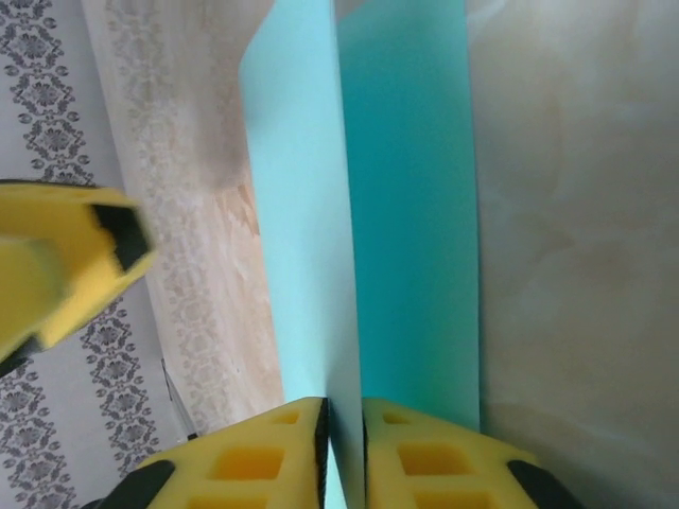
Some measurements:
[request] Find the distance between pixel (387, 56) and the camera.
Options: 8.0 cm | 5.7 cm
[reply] 8.0 cm
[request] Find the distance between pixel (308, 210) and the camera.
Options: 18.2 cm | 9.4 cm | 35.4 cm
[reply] 9.4 cm
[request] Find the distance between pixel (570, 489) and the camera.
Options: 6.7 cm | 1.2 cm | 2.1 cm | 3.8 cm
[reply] 6.7 cm
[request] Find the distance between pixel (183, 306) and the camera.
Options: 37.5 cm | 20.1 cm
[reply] 37.5 cm
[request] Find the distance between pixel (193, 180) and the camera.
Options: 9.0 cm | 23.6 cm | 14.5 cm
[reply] 23.6 cm
